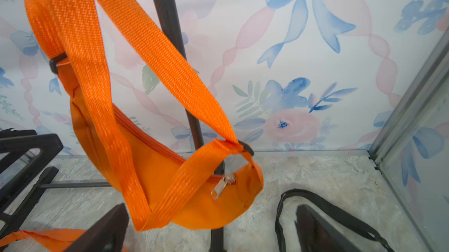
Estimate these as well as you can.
Query: Which side of centre would the black buckle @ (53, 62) appear on in a copy of this photo wrongly mirrored left-to-right once, right or left?
[A] right
[B] left
Result: A
Query: In the camera view, which side of the black buckle, right or left, faces away from the gripper?
[A] right
[B] left
Result: B
